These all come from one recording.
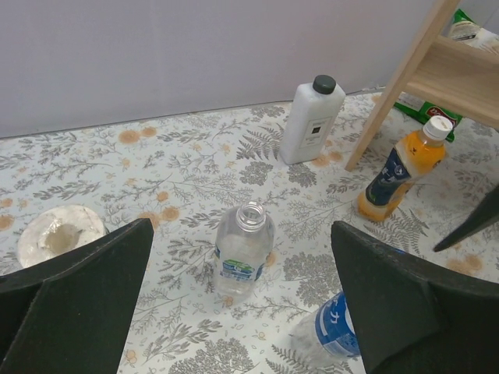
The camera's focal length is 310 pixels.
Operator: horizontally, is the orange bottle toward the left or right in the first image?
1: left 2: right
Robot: 2
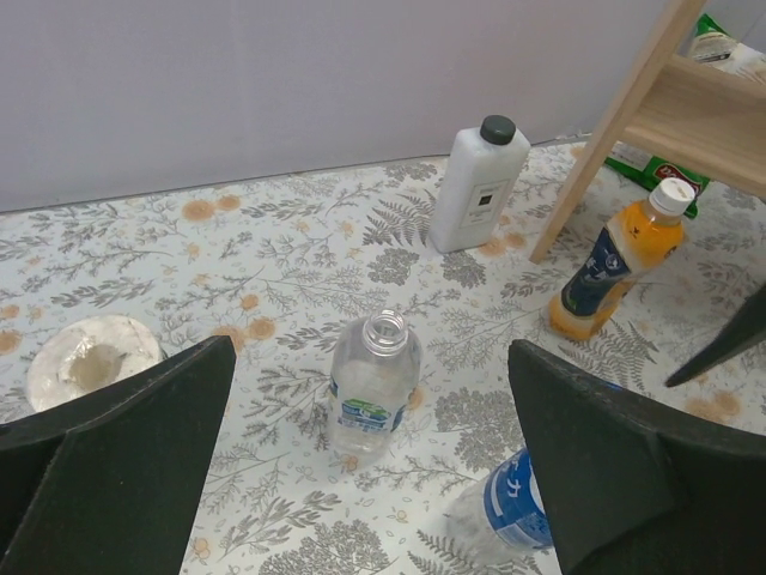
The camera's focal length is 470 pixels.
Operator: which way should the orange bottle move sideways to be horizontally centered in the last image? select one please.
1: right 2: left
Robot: 2
